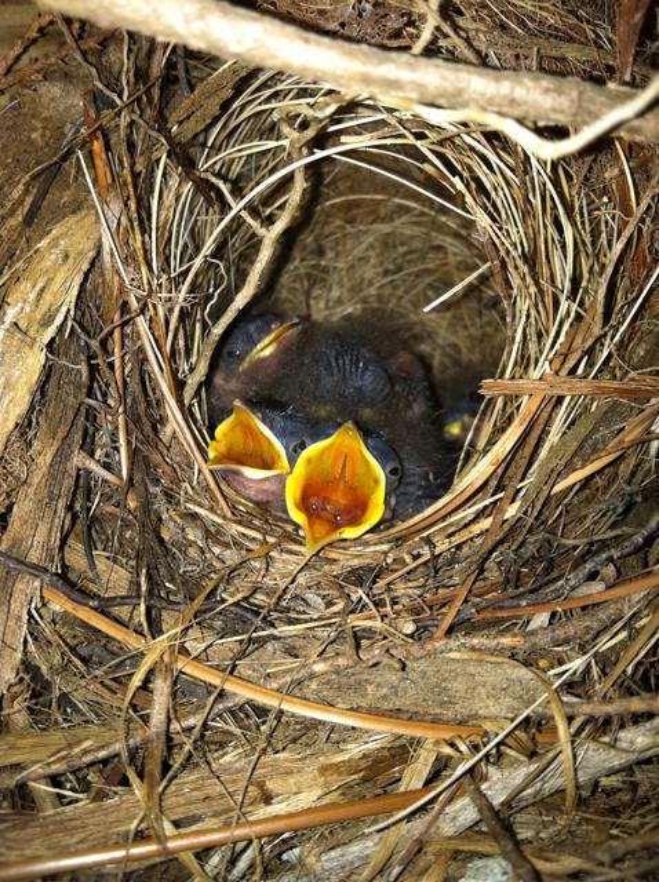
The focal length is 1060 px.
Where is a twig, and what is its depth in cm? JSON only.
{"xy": [250, 283], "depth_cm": 13.7}
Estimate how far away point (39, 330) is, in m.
0.136
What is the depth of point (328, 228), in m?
0.195
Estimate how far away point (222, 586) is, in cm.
14.0
